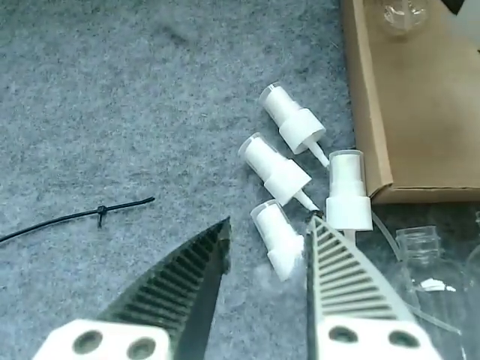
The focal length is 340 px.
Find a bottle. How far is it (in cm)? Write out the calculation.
Position in the image: (430, 283)
Endpoints: (416, 308), (466, 276)
Size in pixels = sqrt((466 - 416)**2 + (308 - 276)**2) = 59 px
Actual size ~ 3.1 cm
Distance = focal length * actual size / size in pixels = 340 * 3.1 / 59 = 17.9 cm
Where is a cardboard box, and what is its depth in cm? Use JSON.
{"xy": [415, 84], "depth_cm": 20.5}
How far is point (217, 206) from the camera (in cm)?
20.4
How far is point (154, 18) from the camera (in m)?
0.247
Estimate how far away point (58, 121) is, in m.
0.236
